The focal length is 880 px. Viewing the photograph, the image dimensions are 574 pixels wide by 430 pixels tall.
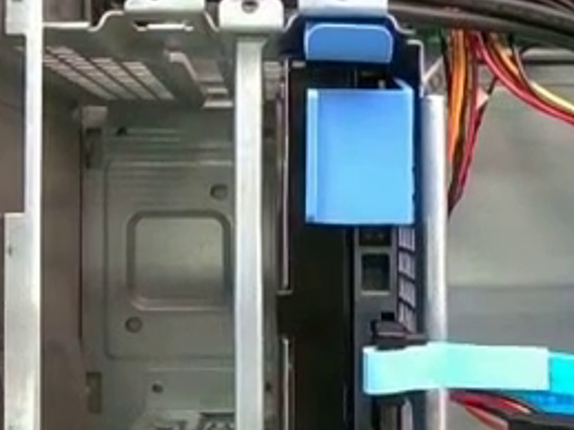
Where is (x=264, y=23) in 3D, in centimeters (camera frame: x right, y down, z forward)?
(-0.4, -3.7, 16.7)

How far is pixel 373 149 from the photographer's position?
0.553ft

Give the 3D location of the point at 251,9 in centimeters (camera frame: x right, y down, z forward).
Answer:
(-0.7, -4.0, 16.9)

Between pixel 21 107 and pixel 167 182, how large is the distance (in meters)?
0.16

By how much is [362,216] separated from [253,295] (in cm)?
2.6

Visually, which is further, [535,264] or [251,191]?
[535,264]

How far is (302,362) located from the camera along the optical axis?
174 millimetres

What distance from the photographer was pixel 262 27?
16.8 centimetres

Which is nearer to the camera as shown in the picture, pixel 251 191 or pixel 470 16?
pixel 251 191

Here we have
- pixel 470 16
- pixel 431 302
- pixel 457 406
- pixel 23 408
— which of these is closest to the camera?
pixel 23 408

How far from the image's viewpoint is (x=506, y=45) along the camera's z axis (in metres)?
0.25

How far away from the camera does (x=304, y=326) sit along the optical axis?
174mm

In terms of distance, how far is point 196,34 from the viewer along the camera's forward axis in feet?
0.61

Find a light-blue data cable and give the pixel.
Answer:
[510, 380]

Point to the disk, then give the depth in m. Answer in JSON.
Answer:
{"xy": [355, 160], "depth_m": 0.168}

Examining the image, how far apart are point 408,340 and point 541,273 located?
172mm

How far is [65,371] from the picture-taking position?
0.28 metres

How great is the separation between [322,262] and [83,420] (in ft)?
0.54

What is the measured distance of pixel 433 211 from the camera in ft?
0.59
